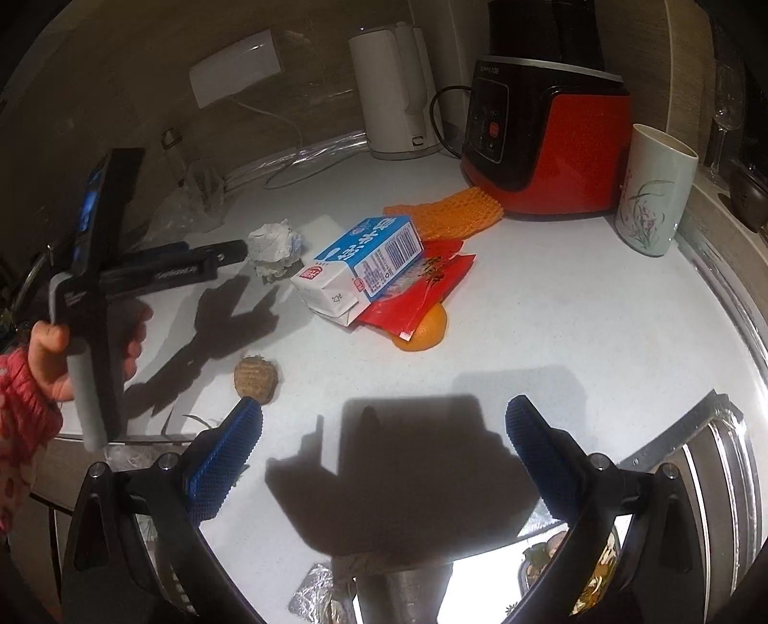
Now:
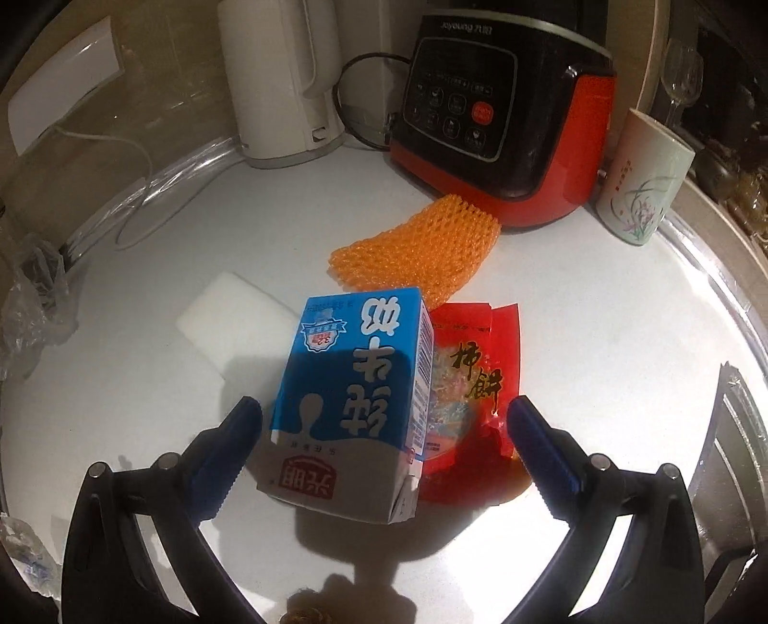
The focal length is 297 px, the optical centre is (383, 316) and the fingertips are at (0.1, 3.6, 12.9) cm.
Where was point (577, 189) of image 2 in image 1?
[585, 196]
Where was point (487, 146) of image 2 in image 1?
[496, 152]
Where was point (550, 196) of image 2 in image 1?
[545, 195]
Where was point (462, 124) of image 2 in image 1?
[485, 138]
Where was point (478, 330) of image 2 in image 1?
[445, 254]
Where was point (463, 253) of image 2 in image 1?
[466, 221]
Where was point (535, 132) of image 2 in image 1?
[522, 142]
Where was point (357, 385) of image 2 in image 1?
[354, 244]
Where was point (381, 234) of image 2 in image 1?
[420, 205]
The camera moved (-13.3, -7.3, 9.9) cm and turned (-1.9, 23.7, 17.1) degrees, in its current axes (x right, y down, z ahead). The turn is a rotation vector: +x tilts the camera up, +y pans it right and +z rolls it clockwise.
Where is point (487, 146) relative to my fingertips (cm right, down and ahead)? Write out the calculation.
In image 1: (496, 152)
Lens distortion: large, but it has little effect on this depth
Corrected for the turn = (496, 152) rotated by (1.9, -23.7, -17.1) degrees = (318, 137)
Parallax in x = 318 - 487 = -169 px
Pixels from centre = 318 - 383 = -65 px
Depth = (focal length * move right - pixels from centre * move ahead) / parallax = (297 * (-13.3) - (-65) * 9.9) / (-169) = (-3950.1 - (-643.5)) / (-169) = -3306.6 / (-169) = 19.6 cm
Right of the camera: about 8.2 cm
Down from the camera: about -13.5 cm
Offset = (right, down, depth) - fingertips = (8.2, -13.5, 19.6) - (0.1, 3.6, 12.9) = (8.1, -17.1, 6.7) cm
If I closed now, would that point be between the fingertips? no
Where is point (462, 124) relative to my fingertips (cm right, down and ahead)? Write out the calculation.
In image 1: (485, 138)
Lens distortion: large, but it has little effect on this depth
Corrected for the turn = (485, 138) rotated by (1.9, -23.7, -17.1) degrees = (303, 124)
Parallax in x = 303 - 462 = -159 px
Pixels from centre = 303 - 383 = -80 px
Depth = (focal length * move right - pixels from centre * move ahead) / parallax = (297 * (-13.3) - (-80) * 9.9) / (-159) = (-3950.1 - (-792)) / (-159) = -3158.1 / (-159) = 19.9 cm
Right of the camera: about 6.4 cm
Down from the camera: about -15.7 cm
Offset = (right, down, depth) - fingertips = (6.4, -15.7, 19.9) - (0.1, 3.6, 12.9) = (6.3, -19.3, 7.0) cm
If I closed now, would that point be between the fingertips? no
